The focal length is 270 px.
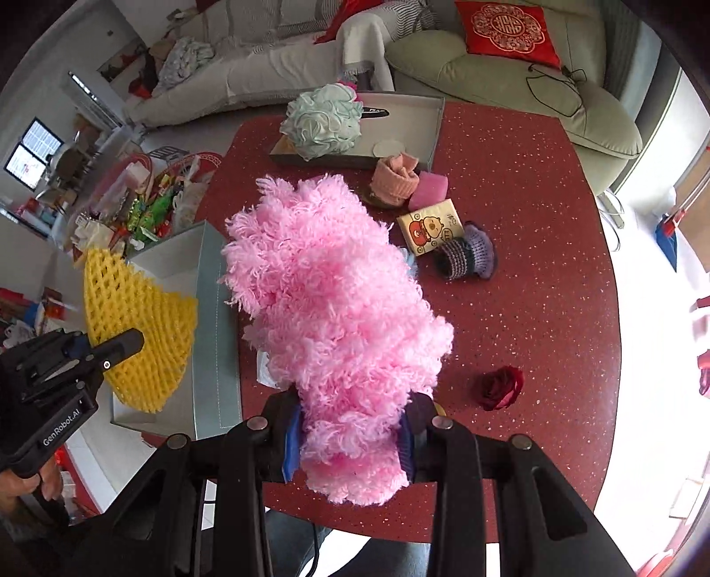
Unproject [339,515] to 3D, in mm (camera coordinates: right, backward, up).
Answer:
(-11, -267, -267)

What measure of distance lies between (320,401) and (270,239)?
0.208ft

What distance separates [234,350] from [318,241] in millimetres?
307

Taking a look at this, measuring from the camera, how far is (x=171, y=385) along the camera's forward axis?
6.72 inches

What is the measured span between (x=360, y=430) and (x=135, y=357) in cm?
18.1

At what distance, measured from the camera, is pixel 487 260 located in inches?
11.12

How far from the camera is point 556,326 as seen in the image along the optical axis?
0.28 meters

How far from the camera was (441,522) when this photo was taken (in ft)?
0.14

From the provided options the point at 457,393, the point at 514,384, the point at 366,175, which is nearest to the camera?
the point at 514,384

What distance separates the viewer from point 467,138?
0.39 metres

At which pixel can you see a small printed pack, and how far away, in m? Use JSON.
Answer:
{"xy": [428, 227], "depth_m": 0.320}

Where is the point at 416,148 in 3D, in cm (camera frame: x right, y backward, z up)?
(11.6, -39.8, 26.2)

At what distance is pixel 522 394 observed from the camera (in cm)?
26.5

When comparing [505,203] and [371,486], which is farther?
[505,203]

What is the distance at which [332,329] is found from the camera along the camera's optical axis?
0.09 metres

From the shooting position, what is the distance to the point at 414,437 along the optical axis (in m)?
0.07

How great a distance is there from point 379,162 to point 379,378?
332 mm

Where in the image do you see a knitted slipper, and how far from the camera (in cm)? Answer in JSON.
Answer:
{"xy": [466, 255], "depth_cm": 28.2}

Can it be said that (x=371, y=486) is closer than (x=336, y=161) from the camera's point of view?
Yes
